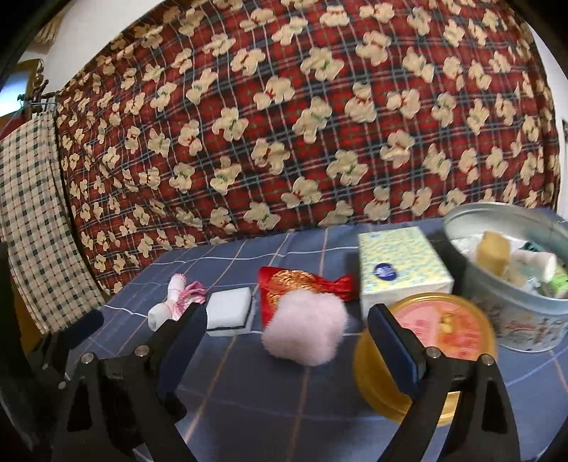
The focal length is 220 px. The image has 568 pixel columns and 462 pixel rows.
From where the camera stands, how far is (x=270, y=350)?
181 millimetres

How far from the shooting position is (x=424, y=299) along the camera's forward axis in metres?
0.15

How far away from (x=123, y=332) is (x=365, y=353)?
1.160 feet

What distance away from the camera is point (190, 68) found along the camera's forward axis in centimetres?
32.5

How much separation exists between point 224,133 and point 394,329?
0.42m

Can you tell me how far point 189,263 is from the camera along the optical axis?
452 millimetres

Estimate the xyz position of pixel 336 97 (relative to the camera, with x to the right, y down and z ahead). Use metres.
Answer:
(0.089, -0.262, 0.316)

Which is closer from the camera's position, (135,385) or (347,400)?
(135,385)

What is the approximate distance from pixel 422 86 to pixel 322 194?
31.4cm

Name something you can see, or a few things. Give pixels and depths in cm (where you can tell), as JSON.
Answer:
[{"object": "black underside", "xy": [229, 313], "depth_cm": 23.2}, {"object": "yellow tissue box", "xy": [401, 270], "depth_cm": 19.2}, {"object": "silver tin", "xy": [515, 284]}, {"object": "pink fluffy ball", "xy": [307, 329], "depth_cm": 18.0}]

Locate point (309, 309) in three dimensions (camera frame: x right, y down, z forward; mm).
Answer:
(20, 59, 193)

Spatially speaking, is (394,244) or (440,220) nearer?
(394,244)

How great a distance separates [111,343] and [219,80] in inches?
20.05

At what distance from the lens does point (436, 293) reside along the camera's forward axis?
15.0 cm

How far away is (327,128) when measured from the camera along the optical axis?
348 mm

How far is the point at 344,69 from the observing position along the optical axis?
0.28 m

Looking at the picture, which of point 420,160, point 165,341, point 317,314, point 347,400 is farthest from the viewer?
point 420,160

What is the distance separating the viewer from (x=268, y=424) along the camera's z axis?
13.1 cm
